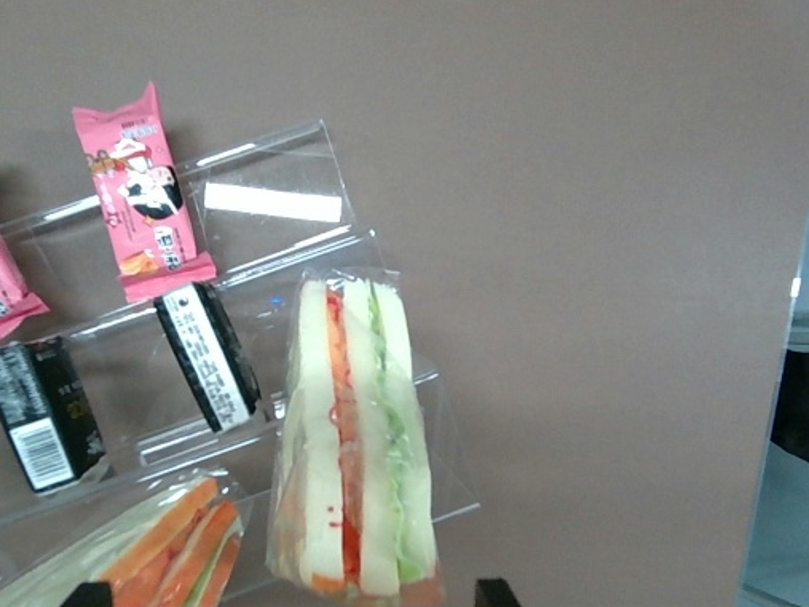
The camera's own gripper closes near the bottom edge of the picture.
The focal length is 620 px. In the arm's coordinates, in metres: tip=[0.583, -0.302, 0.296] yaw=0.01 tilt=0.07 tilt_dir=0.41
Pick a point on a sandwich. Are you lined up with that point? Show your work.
Sandwich: at (355, 446)
Where the gripper would land: (300, 514)
Error right in the image ≈ 0.021 m
Error up in the image ≈ 0.019 m
Image right, in the arm's axes = (cos(yaw), sin(yaw)) = (cos(0.01), sin(0.01)) = (1.000, 0.010)
Image up, in the arm's axes = (-sin(yaw), cos(yaw)) = (-0.010, 1.000)
Move = error right × image right + error up × image up = 0.021 × (1.000, 0.010) + 0.019 × (-0.010, 1.000) = (0.021, 0.019) m
Goal = tip + move = (0.583, -0.302) + (0.021, 0.019) = (0.604, -0.283) m
Length of the move = √(0.021² + 0.019²) = 0.028 m
Lined up (within 0.02 m)? 0.028 ≥ 0.02, so no
